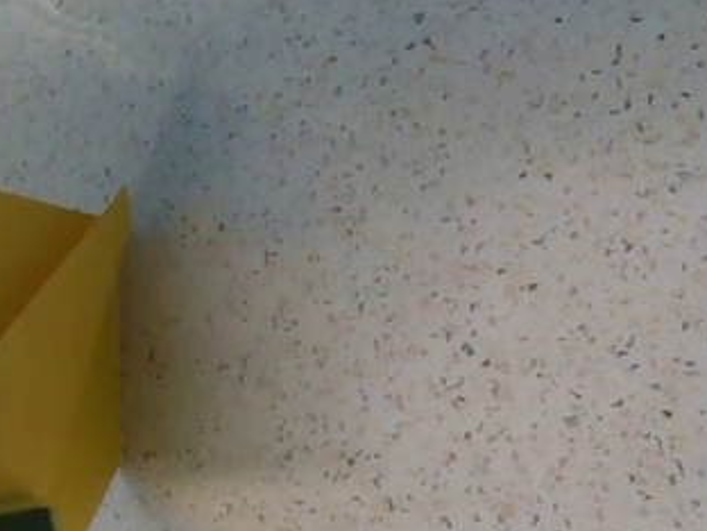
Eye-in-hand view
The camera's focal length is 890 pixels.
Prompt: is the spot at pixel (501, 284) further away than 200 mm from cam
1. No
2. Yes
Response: 2.

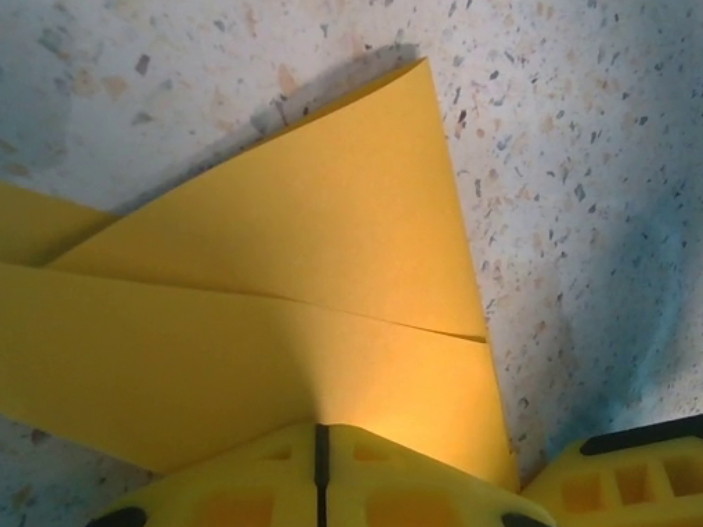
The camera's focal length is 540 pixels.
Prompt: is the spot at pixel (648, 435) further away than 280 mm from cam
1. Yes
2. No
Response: 2.

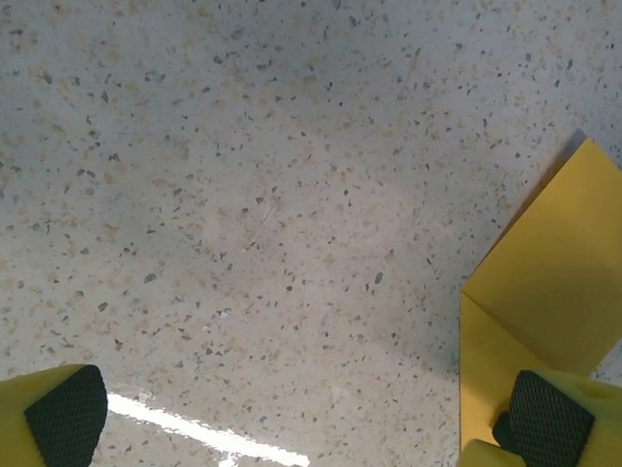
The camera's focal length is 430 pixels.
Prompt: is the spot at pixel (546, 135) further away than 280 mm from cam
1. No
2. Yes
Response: 1.

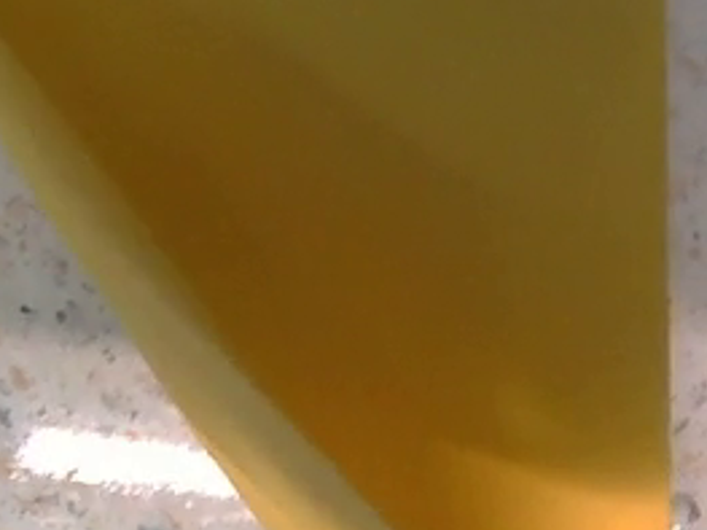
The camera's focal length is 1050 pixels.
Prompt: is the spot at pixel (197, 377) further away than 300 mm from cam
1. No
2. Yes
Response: 1.

